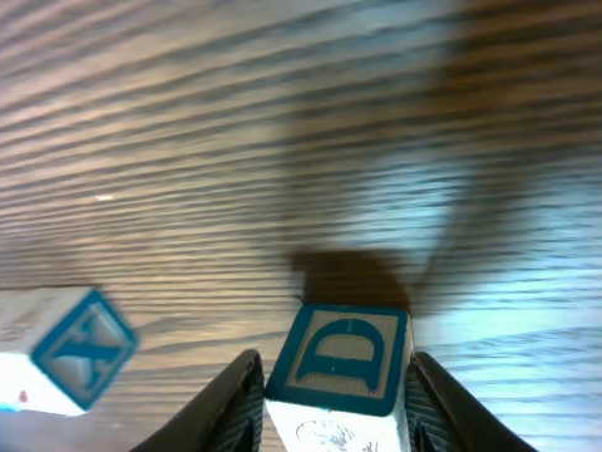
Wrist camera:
Compare the point at (317, 212) with the point at (54, 433): which one is closer to the camera? point at (317, 212)
What distance separates the point at (521, 241) from the camera, in meters? A rough figure will do. Number only. 0.08
The point at (166, 284) and the point at (539, 187): which is further from the camera? point at (166, 284)
Quick one: depth of the point at (440, 224), in meters? A rough figure will do. Number only. 0.08
Less than 0.1 m between the lens and the point at (583, 256)? Yep.
